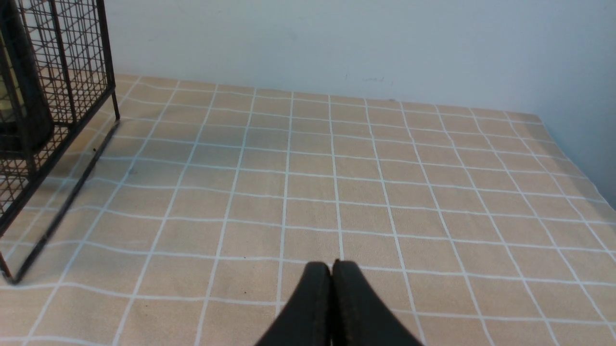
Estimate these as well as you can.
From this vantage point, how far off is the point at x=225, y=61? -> Depth: 569 mm.
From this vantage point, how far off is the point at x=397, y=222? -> Depth: 384 mm.
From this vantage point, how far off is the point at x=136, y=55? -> Depth: 560 mm.
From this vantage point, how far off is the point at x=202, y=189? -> Depth: 388 mm.
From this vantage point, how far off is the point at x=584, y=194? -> Depth: 460 mm.
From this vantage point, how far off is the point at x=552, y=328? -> Depth: 86 mm.
